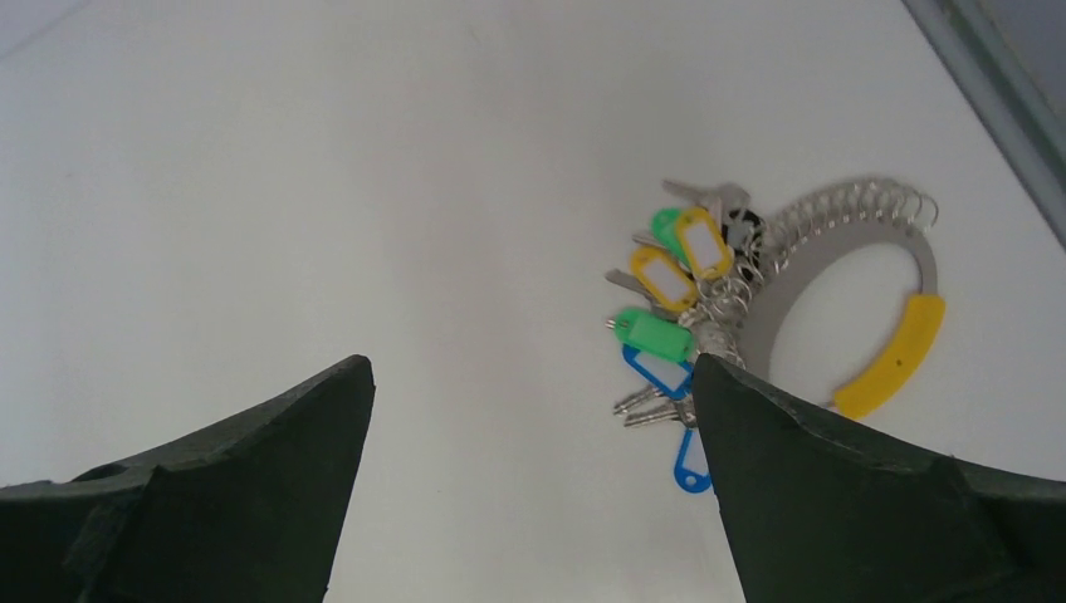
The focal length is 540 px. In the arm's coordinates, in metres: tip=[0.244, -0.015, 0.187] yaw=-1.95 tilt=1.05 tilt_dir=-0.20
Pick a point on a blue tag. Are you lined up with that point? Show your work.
Blue tag: pixel (690, 465)
Spot straight below the gripper: (624, 370)
Error right in the picture ≈ 0.037 m
Error up in the picture ≈ -0.054 m
Picture right, in the arm's axes = (cos(yaw), sin(yaw)) = (cos(-1.95), sin(-1.95)) = (-0.370, -0.929)
Picture up, in the arm's axes = (-sin(yaw), cos(yaw)) = (0.929, -0.370)
Move = error right × picture right + error up × picture up = 0.037 × (-0.370, -0.929) + (-0.054) × (0.929, -0.370) = (-0.064, -0.014) m
Target = tip + move = (0.244, -0.015) + (-0.064, -0.014) = (0.180, -0.029) m
Length of the move = √((-0.064)² + (-0.014)²) = 0.066 m
Lined up (within 0.02 m)? 0.066 ≥ 0.02, so no
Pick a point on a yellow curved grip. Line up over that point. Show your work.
Yellow curved grip: pixel (868, 392)
Spot straight below the gripper: (624, 370)
Error right in the picture ≈ 0.130 m
Error up in the picture ≈ -0.013 m
Picture right, in the arm's axes = (cos(yaw), sin(yaw)) = (cos(-1.95), sin(-1.95)) = (-0.370, -0.929)
Picture up, in the arm's axes = (-sin(yaw), cos(yaw)) = (0.929, -0.370)
Move = error right × picture right + error up × picture up = 0.130 × (-0.370, -0.929) + (-0.013) × (0.929, -0.370) = (-0.060, -0.116) m
Target = tip + move = (0.244, -0.015) + (-0.060, -0.116) = (0.184, -0.131) m
Length of the move = √((-0.060)² + (-0.116)²) = 0.131 m
Lined up before moving (within 0.02 m)? 0.131 ≥ 0.02, so no
